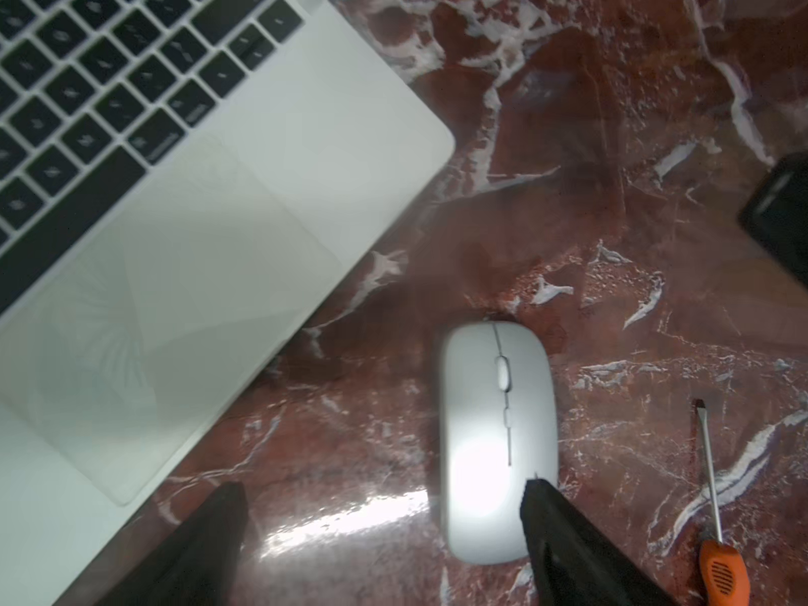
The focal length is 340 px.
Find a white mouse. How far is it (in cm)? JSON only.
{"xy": [499, 419], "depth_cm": 15.7}
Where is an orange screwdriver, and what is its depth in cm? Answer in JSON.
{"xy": [721, 560], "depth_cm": 18.3}
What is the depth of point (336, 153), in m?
0.164
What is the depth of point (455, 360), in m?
0.163
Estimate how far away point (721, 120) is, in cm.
21.0
